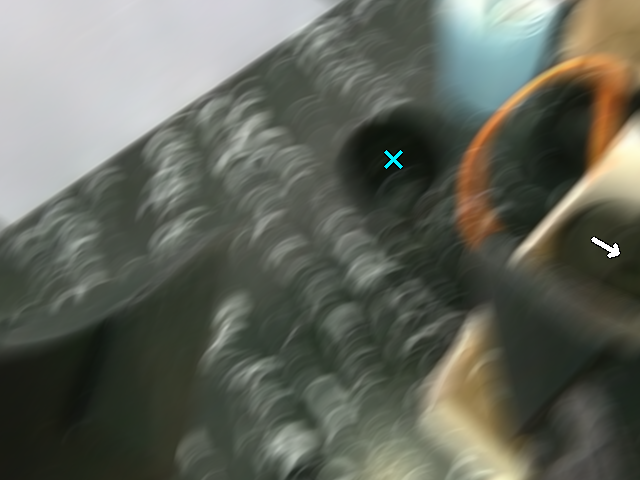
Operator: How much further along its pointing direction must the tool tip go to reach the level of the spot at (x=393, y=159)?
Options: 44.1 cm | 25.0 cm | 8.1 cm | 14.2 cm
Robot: 25.0 cm
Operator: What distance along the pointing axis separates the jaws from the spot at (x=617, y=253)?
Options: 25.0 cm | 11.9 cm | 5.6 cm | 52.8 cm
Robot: 11.9 cm
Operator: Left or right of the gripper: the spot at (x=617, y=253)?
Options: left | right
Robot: right
